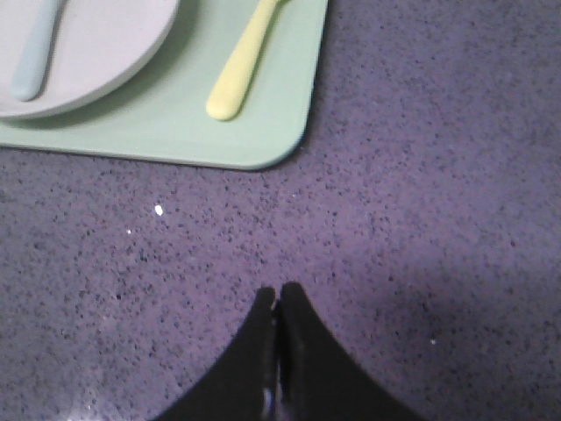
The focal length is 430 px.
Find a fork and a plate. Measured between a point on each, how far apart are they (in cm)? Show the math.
Fork: pixel (226, 96), depth ≈ 28.4 cm
Plate: pixel (108, 39), depth ≈ 31.9 cm
Offset in the image plane ≈ 10.3 cm
Depth offset = 31.9 - 28.4 = 3.5 cm
Total distance = √(offset in the image plane² + depth offset²) = √(10.3² + 3.5²) = 10.9 cm
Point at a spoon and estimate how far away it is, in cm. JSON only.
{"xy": [26, 85], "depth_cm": 29.8}
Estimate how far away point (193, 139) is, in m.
0.281
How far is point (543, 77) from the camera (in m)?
0.271
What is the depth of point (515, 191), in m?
0.243
